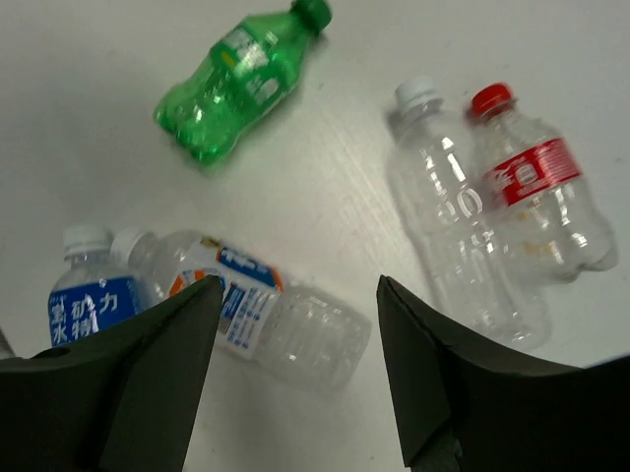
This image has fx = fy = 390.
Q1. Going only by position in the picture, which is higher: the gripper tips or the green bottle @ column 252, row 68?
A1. the green bottle @ column 252, row 68

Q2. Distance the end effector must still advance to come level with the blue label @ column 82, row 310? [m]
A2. 0.046 m

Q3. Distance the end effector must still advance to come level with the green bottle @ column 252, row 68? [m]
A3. 0.188 m

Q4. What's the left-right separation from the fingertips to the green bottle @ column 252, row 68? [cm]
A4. left by 4.0 cm

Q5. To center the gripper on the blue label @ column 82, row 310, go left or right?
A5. left

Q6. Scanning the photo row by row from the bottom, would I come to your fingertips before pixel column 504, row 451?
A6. no

